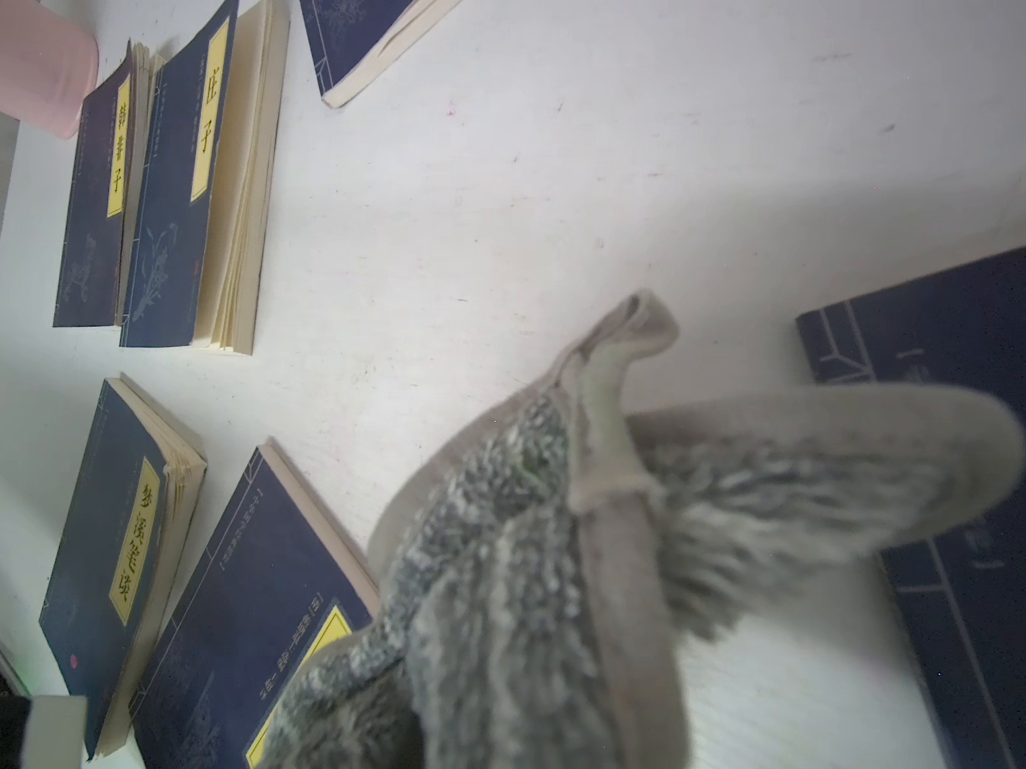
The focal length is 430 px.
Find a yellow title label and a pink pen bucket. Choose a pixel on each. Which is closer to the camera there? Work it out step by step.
Yellow title label: pixel (134, 548), depth ≈ 26.5 cm
Pink pen bucket: pixel (2, 52), depth ≈ 33.0 cm
Depths: 26.5 < 33.0
Answer: yellow title label
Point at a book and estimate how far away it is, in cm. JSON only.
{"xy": [143, 471], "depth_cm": 26.5}
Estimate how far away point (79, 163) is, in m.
0.355
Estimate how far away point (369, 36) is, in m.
0.202
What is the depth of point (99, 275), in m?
0.315
